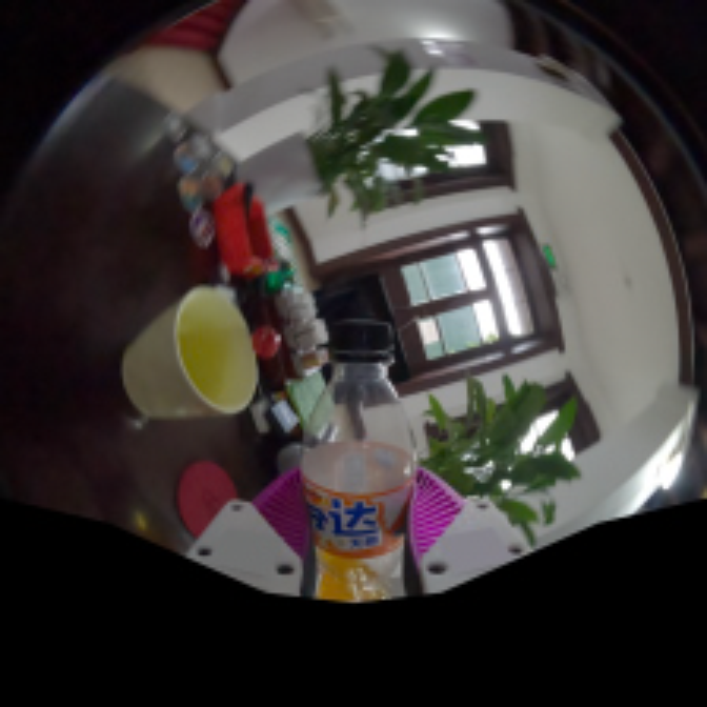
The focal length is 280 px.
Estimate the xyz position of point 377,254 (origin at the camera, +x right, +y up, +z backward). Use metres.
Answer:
(0.258, 1.156, -3.116)

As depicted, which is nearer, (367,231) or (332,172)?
(332,172)

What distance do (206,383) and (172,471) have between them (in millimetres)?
91

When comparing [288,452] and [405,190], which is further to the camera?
[405,190]

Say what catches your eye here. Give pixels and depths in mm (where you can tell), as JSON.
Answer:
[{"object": "window", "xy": [443, 291]}, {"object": "yellow cup", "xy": [190, 351], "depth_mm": 214}]

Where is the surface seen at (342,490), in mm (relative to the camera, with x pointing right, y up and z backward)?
(-5, -54, -97)

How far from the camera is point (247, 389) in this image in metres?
0.210

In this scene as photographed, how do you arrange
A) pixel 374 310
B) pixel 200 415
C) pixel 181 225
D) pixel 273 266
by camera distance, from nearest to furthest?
pixel 200 415 → pixel 181 225 → pixel 273 266 → pixel 374 310

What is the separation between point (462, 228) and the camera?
2930 mm

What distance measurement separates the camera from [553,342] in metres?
2.838

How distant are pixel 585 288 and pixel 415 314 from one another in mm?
2274

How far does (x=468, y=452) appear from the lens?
51.1 cm

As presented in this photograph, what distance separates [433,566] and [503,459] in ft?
1.722

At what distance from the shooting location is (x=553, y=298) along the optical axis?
2.727 metres

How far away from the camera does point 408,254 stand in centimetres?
334.8

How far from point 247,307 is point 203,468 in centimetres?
25.7

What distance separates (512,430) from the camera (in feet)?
1.526

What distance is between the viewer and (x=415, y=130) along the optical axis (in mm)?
418
